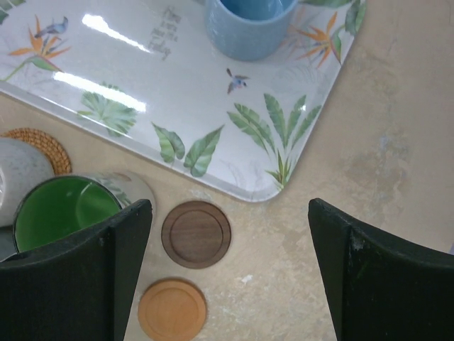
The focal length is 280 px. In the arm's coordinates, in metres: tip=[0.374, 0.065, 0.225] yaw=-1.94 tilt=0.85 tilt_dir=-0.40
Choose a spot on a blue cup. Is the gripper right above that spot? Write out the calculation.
Blue cup: at (246, 30)
Going straight down, the gripper lands at: (225, 179)
Gap right in the picture ≈ 0.020 m
Gap up in the picture ≈ 0.153 m
Picture right, in the arm's axes = (cos(yaw), sin(yaw)) = (cos(-1.94), sin(-1.94)) = (-0.361, -0.933)
Picture up, in the arm's axes = (-sin(yaw), cos(yaw)) = (0.933, -0.361)
Move = gap right × picture right + gap up × picture up = 0.020 × (-0.361, -0.933) + 0.153 × (0.933, -0.361) = (0.136, -0.074) m
Target = tip + move = (0.374, 0.065) + (0.136, -0.074) = (0.510, -0.009) m
Length of the move = √(0.136² + (-0.074)²) = 0.155 m
Lined up (within 0.02 m)? 0.155 ≥ 0.02, so no
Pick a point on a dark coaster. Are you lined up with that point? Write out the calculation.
Dark coaster: at (196, 236)
Going straight down, the gripper lands at: (225, 179)
Gap right in the picture ≈ -0.038 m
Gap up in the picture ≈ -0.073 m
Picture right, in the arm's axes = (cos(yaw), sin(yaw)) = (cos(-1.94), sin(-1.94)) = (-0.361, -0.933)
Picture up, in the arm's axes = (-sin(yaw), cos(yaw)) = (0.933, -0.361)
Move = gap right × picture right + gap up × picture up = -0.038 × (-0.361, -0.933) + (-0.073) × (0.933, -0.361) = (-0.054, 0.062) m
Target = tip + move = (0.374, 0.065) + (-0.054, 0.062) = (0.320, 0.127) m
Length of the move = √((-0.054)² + 0.062²) = 0.082 m
Lined up (within 0.02 m)? 0.082 ≥ 0.02, so no
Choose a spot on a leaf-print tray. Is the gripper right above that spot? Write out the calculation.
Leaf-print tray: at (131, 71)
Going straight down, the gripper lands at: (225, 179)
Gap right in the picture ≈ -0.115 m
Gap up in the picture ≈ 0.134 m
Picture right, in the arm's axes = (cos(yaw), sin(yaw)) = (cos(-1.94), sin(-1.94)) = (-0.361, -0.933)
Picture up, in the arm's axes = (-sin(yaw), cos(yaw)) = (0.933, -0.361)
Move = gap right × picture right + gap up × picture up = -0.115 × (-0.361, -0.933) + 0.134 × (0.933, -0.361) = (0.167, 0.059) m
Target = tip + move = (0.374, 0.065) + (0.167, 0.059) = (0.541, 0.124) m
Length of the move = √(0.167² + 0.059²) = 0.177 m
Lined up (within 0.02 m)? 0.177 ≥ 0.02, so no
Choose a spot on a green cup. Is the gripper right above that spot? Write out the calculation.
Green cup: at (67, 204)
Going straight down, the gripper lands at: (225, 179)
Gap right in the picture ≈ -0.182 m
Gap up in the picture ≈ -0.025 m
Picture right, in the arm's axes = (cos(yaw), sin(yaw)) = (cos(-1.94), sin(-1.94)) = (-0.361, -0.933)
Picture up, in the arm's axes = (-sin(yaw), cos(yaw)) = (0.933, -0.361)
Move = gap right × picture right + gap up × picture up = -0.182 × (-0.361, -0.933) + (-0.025) × (0.933, -0.361) = (0.042, 0.179) m
Target = tip + move = (0.374, 0.065) + (0.042, 0.179) = (0.416, 0.244) m
Length of the move = √(0.042² + 0.179²) = 0.184 m
Lined up (within 0.02 m)? 0.184 ≥ 0.02, so no
